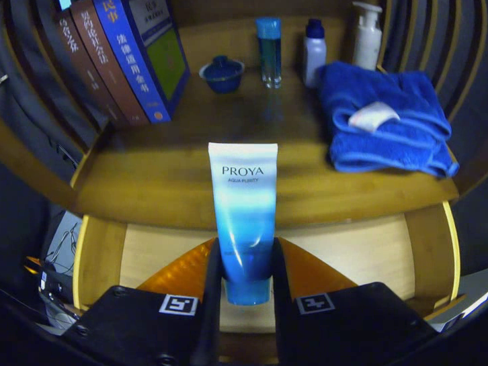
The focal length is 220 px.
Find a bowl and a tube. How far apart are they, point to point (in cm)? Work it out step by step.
Bowl: at (220, 72), depth ≈ 34.7 cm
Tube: at (241, 161), depth ≈ 13.2 cm
Offset in the image plane ≈ 16.4 cm
Depth offset = 34.7 − 13.2 = 21.5 cm
Straight-line distance = √(offset in the image plane² + depth offset²) = √(16.4² + 21.5²) = 27.0 cm
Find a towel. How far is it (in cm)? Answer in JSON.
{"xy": [406, 146], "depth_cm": 19.7}
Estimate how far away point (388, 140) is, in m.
0.201
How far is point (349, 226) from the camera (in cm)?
29.4
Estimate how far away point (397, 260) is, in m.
0.237
